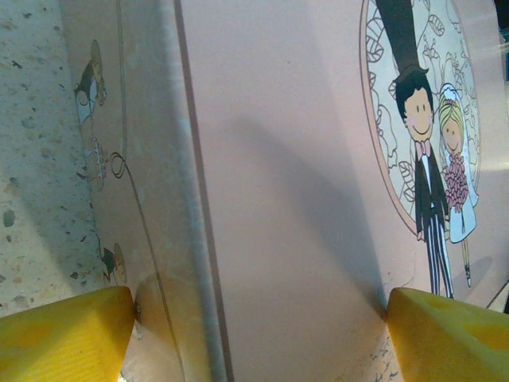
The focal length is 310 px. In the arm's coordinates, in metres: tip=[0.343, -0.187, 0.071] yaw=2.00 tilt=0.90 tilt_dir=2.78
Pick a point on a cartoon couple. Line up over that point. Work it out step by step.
Cartoon couple: at (437, 204)
Spot straight below the gripper: (258, 304)
Error right in the image: about 0.072 m
Error up in the image: about 0.032 m
Image right, in the arm's axes = (cos(yaw), sin(yaw)) = (cos(2.00), sin(2.00)) = (-0.416, 0.909)
Image up, in the arm's axes = (-sin(yaw), cos(yaw)) = (-0.909, -0.416)
Move = error right * image right + error up * image up = 0.072 * (-0.416, 0.909) + 0.032 * (-0.909, -0.416) = (-0.059, 0.052) m
Target = tip + move = (0.343, -0.187) + (-0.059, 0.052) = (0.284, -0.135) m
Length of the move = sqrt((-0.059)^2 + 0.052^2) = 0.079 m
Lined up before the move (within 0.02 m)? 0.079 >= 0.02, so no
